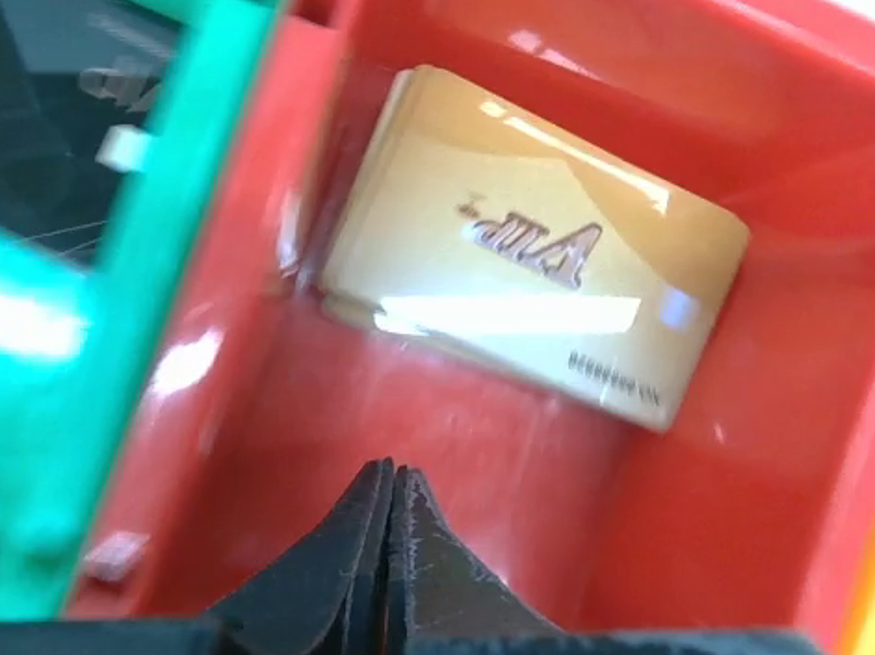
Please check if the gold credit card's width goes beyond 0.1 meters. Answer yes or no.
No.
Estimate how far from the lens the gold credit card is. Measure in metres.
0.162 meters.
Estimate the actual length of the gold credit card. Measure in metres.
0.089 meters.
